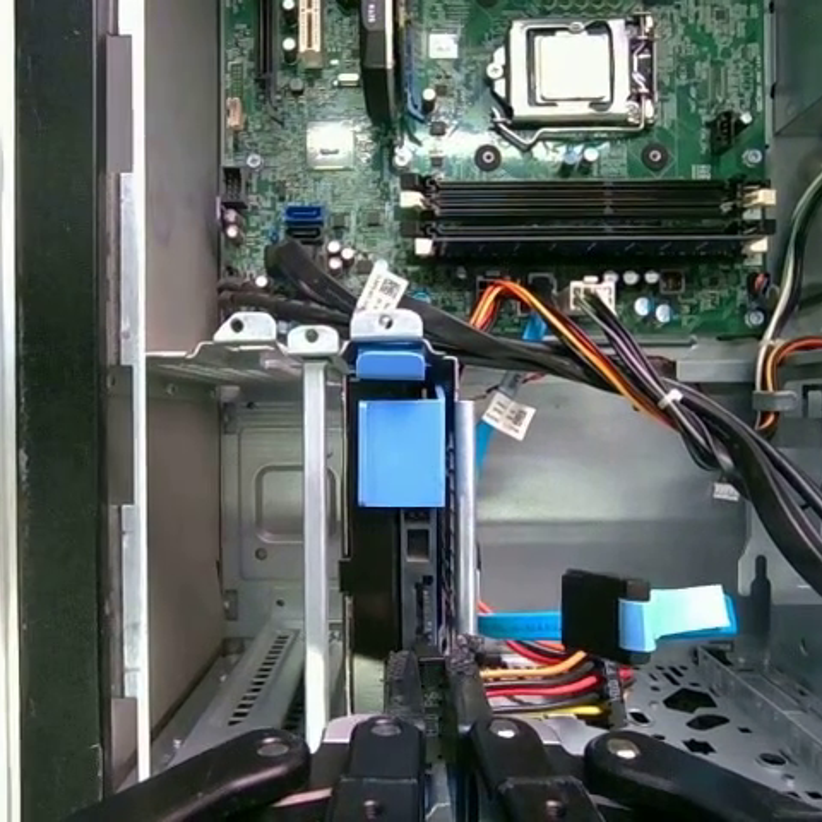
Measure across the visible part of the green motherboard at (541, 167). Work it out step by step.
Actual size ≈ 24.0 cm
Edge pixels: (228, 167), (762, 167)
Size in pixels = 762 - 228 = 534 px
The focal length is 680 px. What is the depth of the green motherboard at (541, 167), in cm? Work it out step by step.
Distance = focal length * actual size / size in pixels = 680 * 24.0 / 534 = 30.6 cm
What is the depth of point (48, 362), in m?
0.148
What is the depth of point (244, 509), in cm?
31.8
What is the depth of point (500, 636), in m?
0.208
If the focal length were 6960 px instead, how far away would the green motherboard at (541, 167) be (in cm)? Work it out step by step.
Distance = focal length * actual size / size in pixels = 6960 * 24.0 / 534 = 312.8 cm
